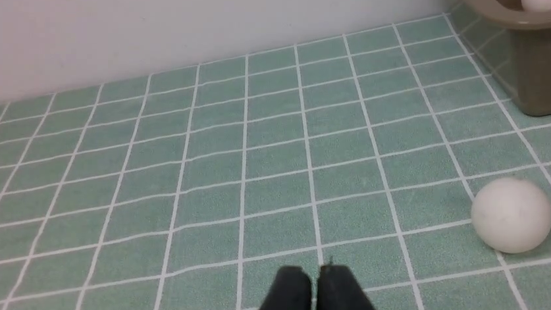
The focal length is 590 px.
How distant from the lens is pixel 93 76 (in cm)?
57.0

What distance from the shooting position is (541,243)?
312 millimetres

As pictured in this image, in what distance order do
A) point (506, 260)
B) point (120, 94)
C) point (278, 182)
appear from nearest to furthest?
point (506, 260)
point (278, 182)
point (120, 94)

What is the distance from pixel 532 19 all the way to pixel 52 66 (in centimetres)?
42.0

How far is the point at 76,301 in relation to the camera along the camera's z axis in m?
0.348

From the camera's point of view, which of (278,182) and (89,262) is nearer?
(89,262)

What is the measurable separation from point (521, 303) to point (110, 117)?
1.197 feet

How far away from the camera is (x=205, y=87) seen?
20.65 inches

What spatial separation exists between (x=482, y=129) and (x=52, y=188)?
1.022 ft

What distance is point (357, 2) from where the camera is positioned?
54.1 centimetres

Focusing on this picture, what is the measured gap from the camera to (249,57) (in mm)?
554

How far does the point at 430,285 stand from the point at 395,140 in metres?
0.130

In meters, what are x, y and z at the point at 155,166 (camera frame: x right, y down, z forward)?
(-0.089, 0.009, 0.443)

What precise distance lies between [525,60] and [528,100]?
0.035 meters

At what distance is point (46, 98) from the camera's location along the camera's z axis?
56.9 centimetres

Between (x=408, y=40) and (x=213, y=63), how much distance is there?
0.589 feet

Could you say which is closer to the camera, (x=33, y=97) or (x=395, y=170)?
(x=395, y=170)

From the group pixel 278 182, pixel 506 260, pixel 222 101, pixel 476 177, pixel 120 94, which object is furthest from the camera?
pixel 120 94

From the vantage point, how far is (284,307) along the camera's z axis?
0.095 m

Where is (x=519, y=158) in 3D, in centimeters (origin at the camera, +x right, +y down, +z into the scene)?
(15.4, 0.2, 37.0)

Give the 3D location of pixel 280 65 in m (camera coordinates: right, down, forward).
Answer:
(0.005, -0.080, 0.530)

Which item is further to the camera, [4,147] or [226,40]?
[226,40]

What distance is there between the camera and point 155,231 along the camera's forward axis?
1.260 ft
